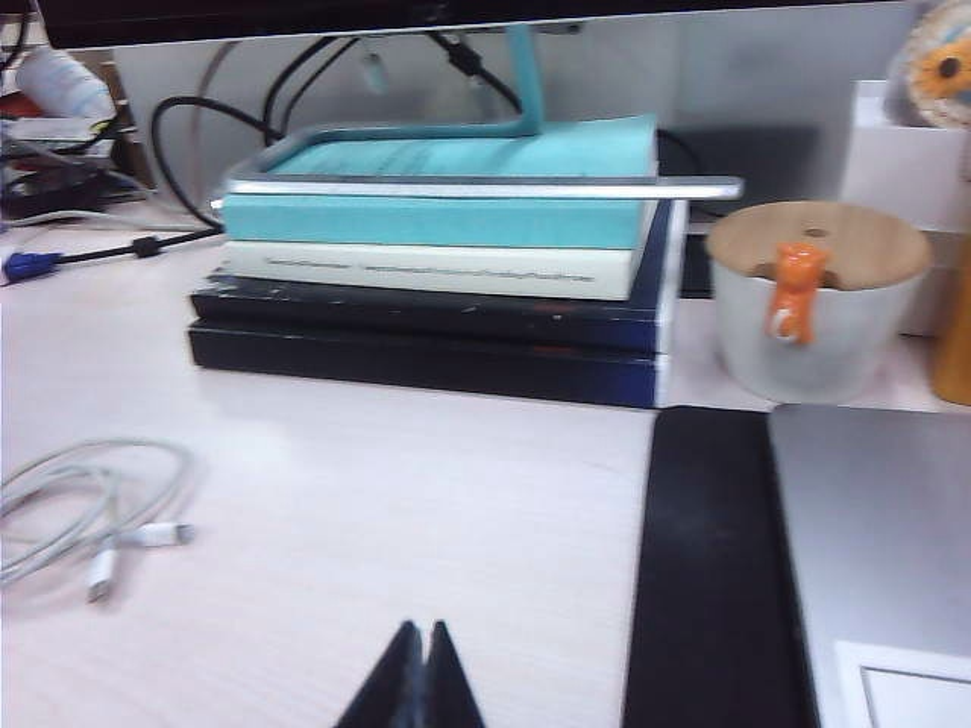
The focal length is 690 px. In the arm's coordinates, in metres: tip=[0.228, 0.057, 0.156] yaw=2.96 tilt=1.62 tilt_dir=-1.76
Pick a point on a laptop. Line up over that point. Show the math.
Laptop: at (880, 531)
Where the gripper would land: below the image
Gap right in the image ≈ 0.145 m
Gap up in the image ≈ 0.137 m
Image right, in the arm's axes = (cos(yaw), sin(yaw)) = (cos(2.96), sin(2.96)) = (-0.984, 0.181)
Image up, in the arm's axes = (-sin(yaw), cos(yaw)) = (-0.181, -0.984)
Move = gap right · image right + gap up · image up = 0.145 · (-0.984, 0.181) + 0.137 · (-0.181, -0.984) = (-0.167, -0.109) m
Goal = tip + move = (0.228, 0.057) + (-0.167, -0.109) = (0.061, -0.052) m
Distance to move = √((-0.167)² + (-0.109)²) = 0.199 m
Lined up before moving (within 0.02 m)? 0.199 ≥ 0.02, so no
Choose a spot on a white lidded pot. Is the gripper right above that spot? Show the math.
White lidded pot: at (817, 304)
Where the gripper would land: below the image
Gap right in the image ≈ 0.148 m
Gap up in the image ≈ 0.229 m
Image right, in the arm's axes = (cos(yaw), sin(yaw)) = (cos(2.96), sin(2.96)) = (-0.984, 0.181)
Image up, in the arm's axes = (-sin(yaw), cos(yaw)) = (-0.181, -0.984)
Move = gap right · image right + gap up · image up = 0.148 · (-0.984, 0.181) + 0.229 · (-0.181, -0.984) = (-0.187, -0.199) m
Goal = tip + move = (0.228, 0.057) + (-0.187, -0.199) = (0.041, -0.142) m
Distance to move = √((-0.187)² + (-0.199)²) = 0.273 m
Lined up (within 0.02 m)? 0.273 ≥ 0.02, so no
